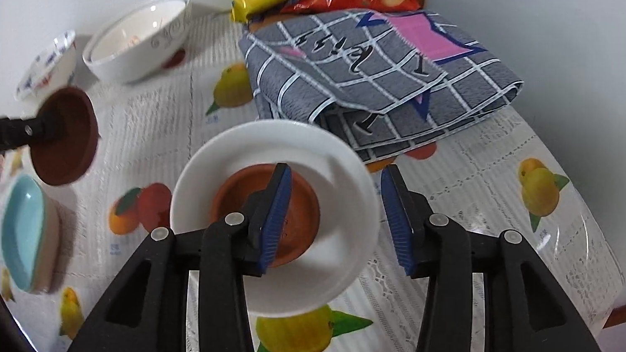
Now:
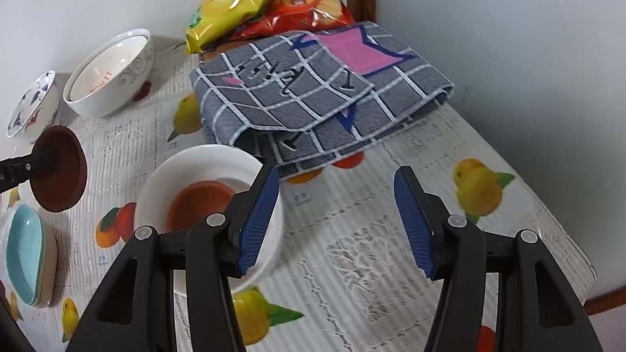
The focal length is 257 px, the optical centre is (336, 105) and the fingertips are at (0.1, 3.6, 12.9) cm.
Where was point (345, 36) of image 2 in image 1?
[411, 21]
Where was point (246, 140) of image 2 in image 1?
[319, 118]
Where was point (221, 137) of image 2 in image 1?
[293, 111]
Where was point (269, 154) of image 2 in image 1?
[341, 137]
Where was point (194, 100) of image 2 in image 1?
[241, 71]
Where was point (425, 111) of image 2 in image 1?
[495, 106]
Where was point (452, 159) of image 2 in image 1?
[517, 158]
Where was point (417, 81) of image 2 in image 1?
[490, 74]
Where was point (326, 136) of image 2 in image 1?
[401, 121]
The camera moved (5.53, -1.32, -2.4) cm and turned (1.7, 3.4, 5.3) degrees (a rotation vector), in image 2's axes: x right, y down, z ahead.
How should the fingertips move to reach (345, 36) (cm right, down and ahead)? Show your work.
In image 1: (411, 21)
Lens distortion: too large to triangulate
Depth ≈ 32.9 cm
Right of the camera ≈ 1.1 cm
Down from the camera ≈ -9.0 cm
From the fingertips = (right, down, depth) - fingertips = (1.1, -9.0, 32.9) - (0.1, 3.6, 12.9) = (1.0, -12.6, 20.0) cm
Between the fingers? no
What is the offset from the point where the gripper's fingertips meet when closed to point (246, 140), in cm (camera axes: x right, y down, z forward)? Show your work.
In image 1: (319, 118)
Lens distortion: too large to triangulate
Depth ≈ 23.8 cm
Right of the camera ≈ -8.8 cm
Down from the camera ≈ 3.3 cm
From the fingertips = (right, down, depth) - fingertips = (-8.8, 3.3, 23.8) - (0.1, 3.6, 12.9) = (-8.9, -0.3, 10.9) cm
Between the fingers? no
